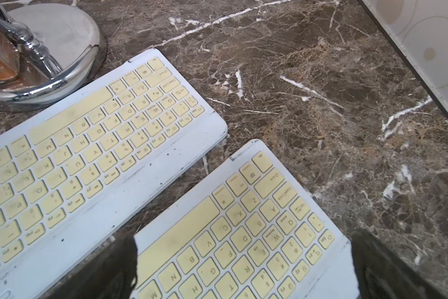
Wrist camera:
I want to know the distance between the gripper fingertips and the wireless keyboard near [36, 196]. (in cm) Answer: 20.8
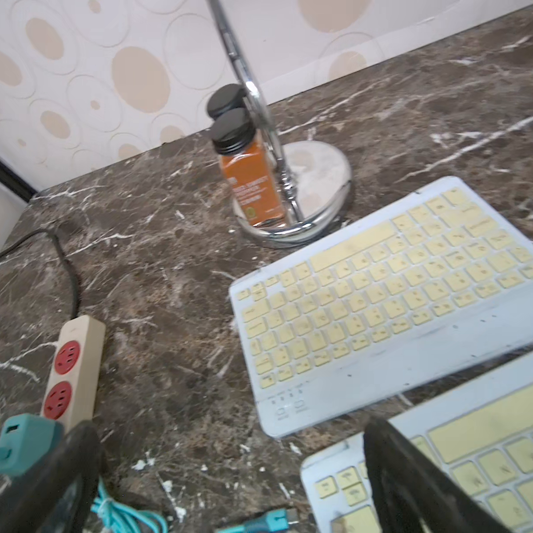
I want to know the distance between the gripper fingertips and the chrome stand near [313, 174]. (in cm) Answer: 30.0
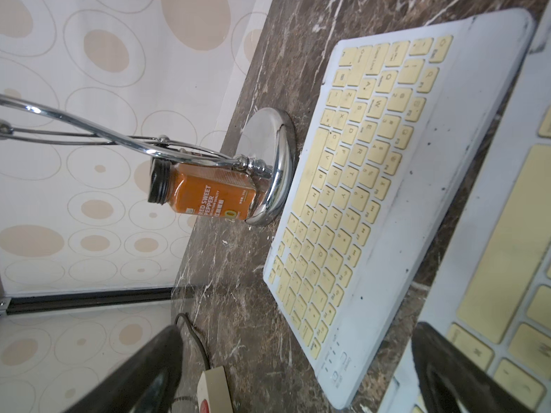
I want to know the distance between the gripper fingertips and the chrome stand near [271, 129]. (in cm) Answer: 22.2
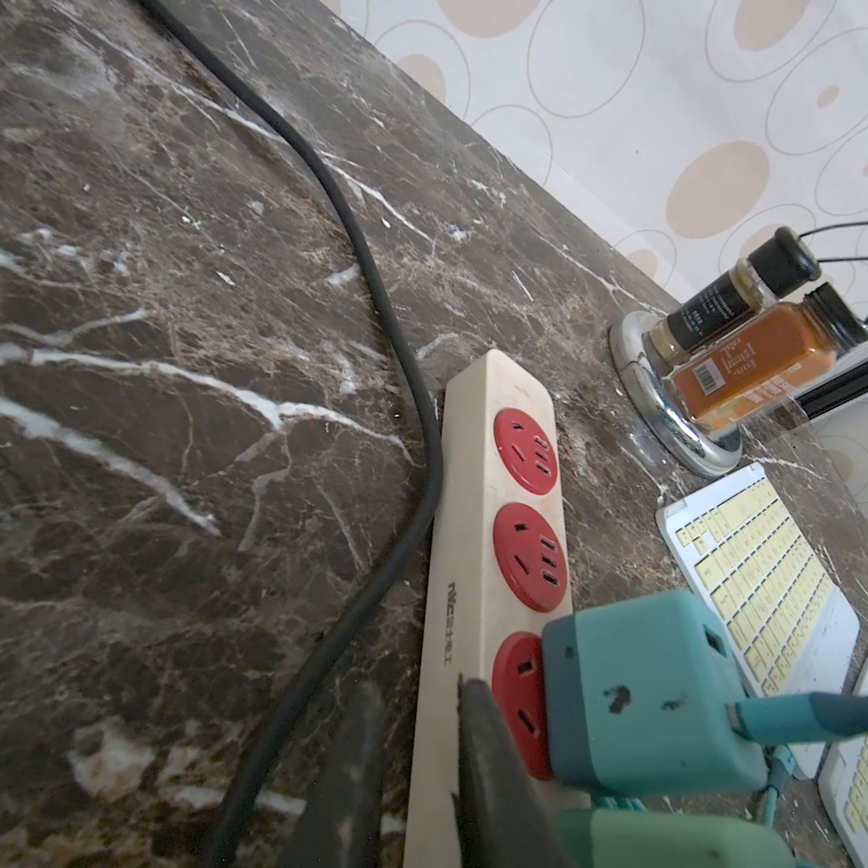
I want to know the distance between the gripper fingertips and the free red socket near [521, 441]. (in cm) Answer: 12.3
